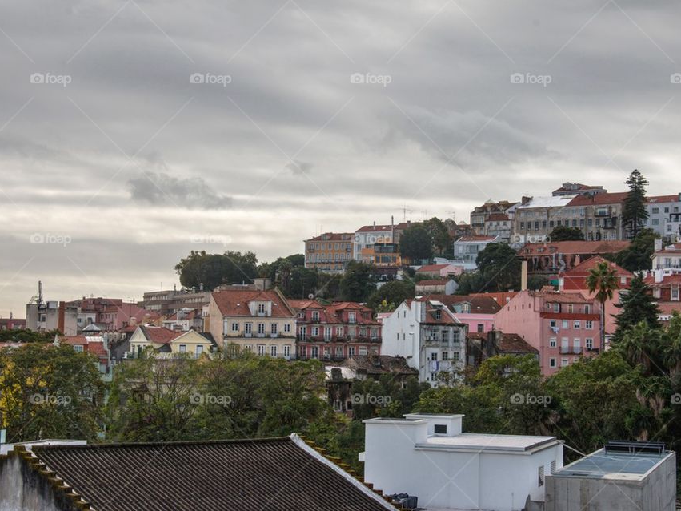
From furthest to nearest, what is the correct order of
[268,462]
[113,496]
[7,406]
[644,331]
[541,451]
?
[644,331], [7,406], [541,451], [268,462], [113,496]

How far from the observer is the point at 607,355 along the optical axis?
7573 cm

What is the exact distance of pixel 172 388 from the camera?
65.3 meters

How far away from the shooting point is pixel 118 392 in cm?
6522

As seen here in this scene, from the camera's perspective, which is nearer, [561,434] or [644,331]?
[561,434]

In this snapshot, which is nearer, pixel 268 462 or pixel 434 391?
pixel 268 462

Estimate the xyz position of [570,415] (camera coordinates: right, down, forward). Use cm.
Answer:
(1274, 885, 6578)

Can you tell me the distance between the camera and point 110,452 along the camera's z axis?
1124 inches

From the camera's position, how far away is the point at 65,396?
62.5m

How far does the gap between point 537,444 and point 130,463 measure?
1608cm

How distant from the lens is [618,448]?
4740 centimetres

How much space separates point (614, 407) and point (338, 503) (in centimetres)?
3830

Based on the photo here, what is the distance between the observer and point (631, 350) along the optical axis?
7521 cm

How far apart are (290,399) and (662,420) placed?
2127cm

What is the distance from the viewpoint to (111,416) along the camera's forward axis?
62028mm

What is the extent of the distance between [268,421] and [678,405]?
23.7 metres

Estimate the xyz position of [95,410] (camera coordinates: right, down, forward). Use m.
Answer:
(-12.91, 8.17, 62.88)

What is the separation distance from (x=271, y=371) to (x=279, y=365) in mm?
1730

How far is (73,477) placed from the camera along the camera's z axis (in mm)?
26561

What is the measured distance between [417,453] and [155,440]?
2416cm

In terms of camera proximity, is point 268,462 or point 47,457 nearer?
point 47,457

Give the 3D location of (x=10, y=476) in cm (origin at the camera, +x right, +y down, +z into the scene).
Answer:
(-743, 497, 2681)

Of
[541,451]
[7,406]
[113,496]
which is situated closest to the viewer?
[113,496]
